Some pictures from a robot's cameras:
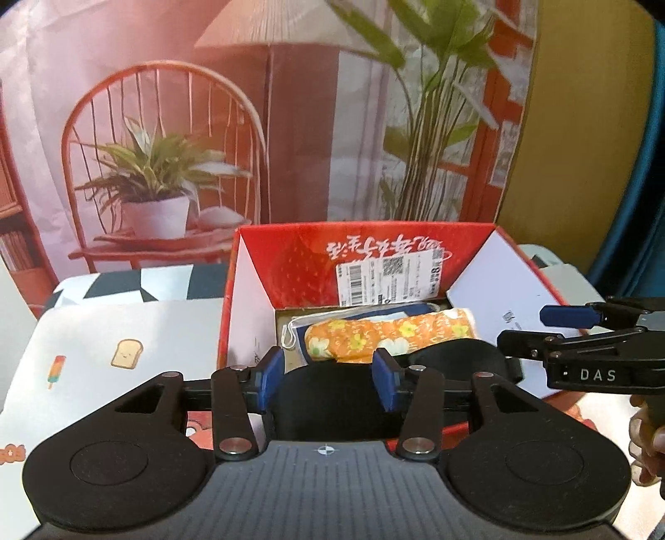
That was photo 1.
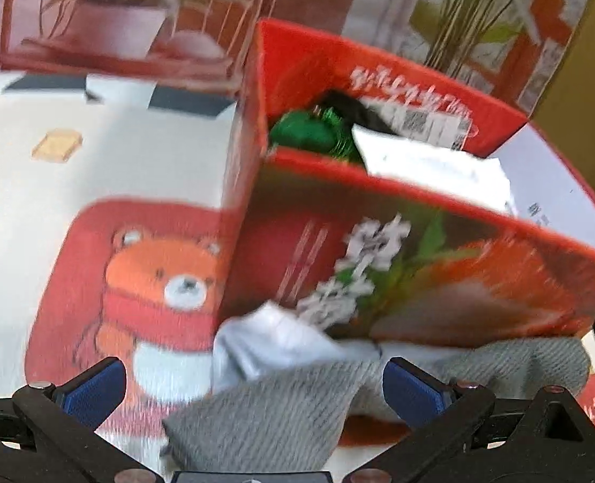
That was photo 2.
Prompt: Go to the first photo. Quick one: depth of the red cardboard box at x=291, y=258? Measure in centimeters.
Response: 31 centimetres.

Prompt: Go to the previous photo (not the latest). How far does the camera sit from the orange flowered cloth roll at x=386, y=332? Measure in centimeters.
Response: 28 centimetres.

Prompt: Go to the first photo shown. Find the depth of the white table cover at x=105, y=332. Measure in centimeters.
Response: 32 centimetres.

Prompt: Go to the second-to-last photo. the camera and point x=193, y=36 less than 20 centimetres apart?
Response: Nope.

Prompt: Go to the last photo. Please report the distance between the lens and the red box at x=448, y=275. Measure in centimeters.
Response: 19 centimetres.

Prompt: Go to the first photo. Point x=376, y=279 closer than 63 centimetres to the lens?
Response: Yep.

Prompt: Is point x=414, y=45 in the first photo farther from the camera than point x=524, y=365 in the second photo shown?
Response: Yep.

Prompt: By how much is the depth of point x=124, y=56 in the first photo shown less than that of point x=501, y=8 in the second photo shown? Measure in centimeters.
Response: 18 centimetres.

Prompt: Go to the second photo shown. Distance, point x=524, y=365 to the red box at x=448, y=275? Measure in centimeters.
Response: 9 centimetres.

